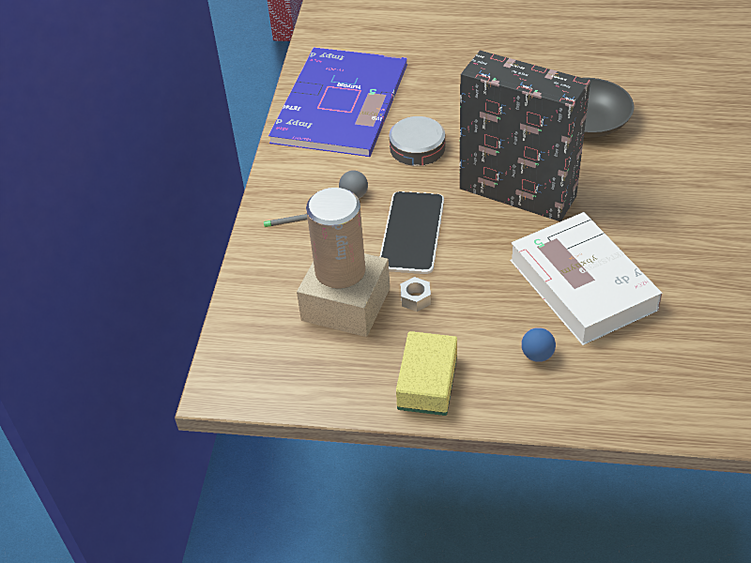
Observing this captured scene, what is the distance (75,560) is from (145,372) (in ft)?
1.158

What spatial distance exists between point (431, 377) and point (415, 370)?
0.074 ft

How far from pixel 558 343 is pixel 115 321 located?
724 millimetres

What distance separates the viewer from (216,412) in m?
1.299

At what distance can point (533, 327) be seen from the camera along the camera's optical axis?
1.364m

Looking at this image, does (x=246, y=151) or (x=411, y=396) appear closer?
(x=411, y=396)

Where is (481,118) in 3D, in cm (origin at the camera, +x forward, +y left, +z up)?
(143.4, -14.4, 22.2)

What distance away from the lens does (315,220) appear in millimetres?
1265

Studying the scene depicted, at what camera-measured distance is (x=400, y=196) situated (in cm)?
153.5

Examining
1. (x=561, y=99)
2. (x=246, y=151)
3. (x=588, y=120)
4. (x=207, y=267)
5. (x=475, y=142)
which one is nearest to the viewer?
(x=561, y=99)

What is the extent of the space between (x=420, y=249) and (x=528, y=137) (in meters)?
0.213

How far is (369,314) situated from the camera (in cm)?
135.5

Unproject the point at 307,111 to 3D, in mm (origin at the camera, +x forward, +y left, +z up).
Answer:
(1670, 108, 271)

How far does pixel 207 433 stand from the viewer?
2.241 m

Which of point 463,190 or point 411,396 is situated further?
point 463,190

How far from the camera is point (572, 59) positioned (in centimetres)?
175.2

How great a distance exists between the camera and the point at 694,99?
1664 mm
